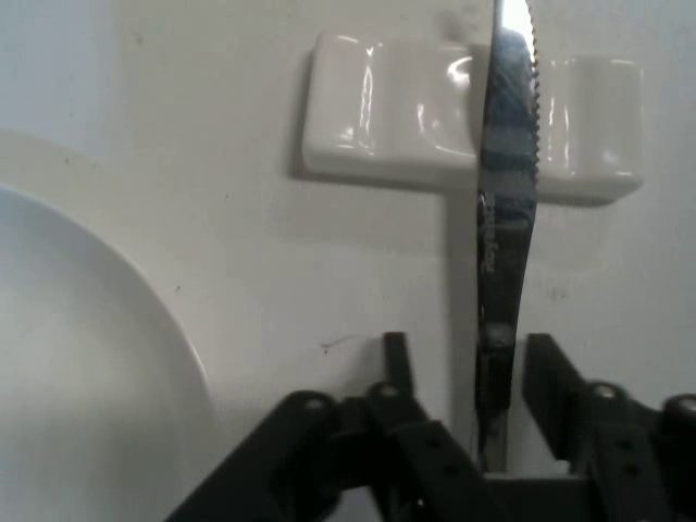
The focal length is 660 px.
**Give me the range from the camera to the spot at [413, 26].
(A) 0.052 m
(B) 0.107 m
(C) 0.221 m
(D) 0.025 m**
(C) 0.221 m

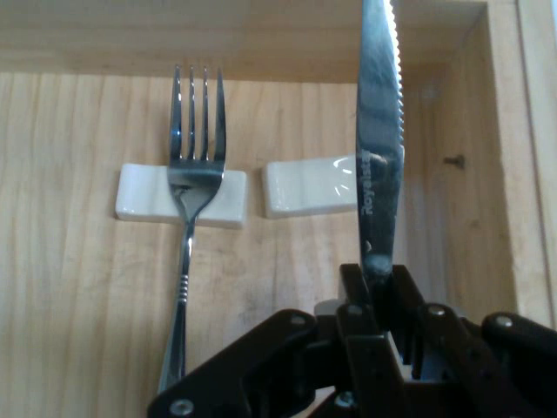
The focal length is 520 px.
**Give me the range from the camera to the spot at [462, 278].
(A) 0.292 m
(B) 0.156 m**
(A) 0.292 m

